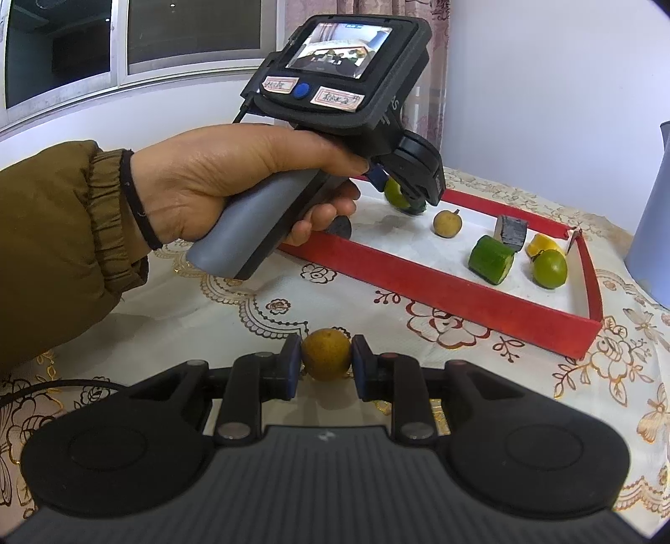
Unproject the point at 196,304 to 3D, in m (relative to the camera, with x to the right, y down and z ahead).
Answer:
(-0.099, 0.030, 0.224)

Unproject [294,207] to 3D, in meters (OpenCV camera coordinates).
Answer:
(-0.018, -0.033, 0.177)

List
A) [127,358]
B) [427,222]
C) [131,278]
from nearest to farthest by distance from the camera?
[131,278], [127,358], [427,222]

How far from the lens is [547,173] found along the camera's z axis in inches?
33.87

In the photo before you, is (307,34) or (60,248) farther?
(307,34)

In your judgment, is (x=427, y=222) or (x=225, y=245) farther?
(x=427, y=222)

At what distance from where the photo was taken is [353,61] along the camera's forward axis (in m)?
0.144

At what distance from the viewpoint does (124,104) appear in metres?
0.778

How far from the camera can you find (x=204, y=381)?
8.2 cm

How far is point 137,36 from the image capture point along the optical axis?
0.684m

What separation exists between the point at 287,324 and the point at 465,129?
1.232m

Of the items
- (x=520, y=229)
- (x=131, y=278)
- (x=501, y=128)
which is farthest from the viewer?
(x=501, y=128)

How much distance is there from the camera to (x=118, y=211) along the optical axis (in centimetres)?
12.6

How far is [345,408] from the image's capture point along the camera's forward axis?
0.505 feet

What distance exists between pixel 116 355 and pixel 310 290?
0.507 ft

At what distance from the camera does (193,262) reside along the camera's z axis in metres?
0.161

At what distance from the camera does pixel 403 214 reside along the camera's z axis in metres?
0.359

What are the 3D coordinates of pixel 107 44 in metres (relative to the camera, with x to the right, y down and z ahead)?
(-0.736, -0.744, 0.650)

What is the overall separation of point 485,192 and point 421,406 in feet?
1.560

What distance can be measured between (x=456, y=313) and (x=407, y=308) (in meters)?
0.037

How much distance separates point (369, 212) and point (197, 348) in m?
0.250

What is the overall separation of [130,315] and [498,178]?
1.236 metres

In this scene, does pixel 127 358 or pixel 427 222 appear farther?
pixel 427 222
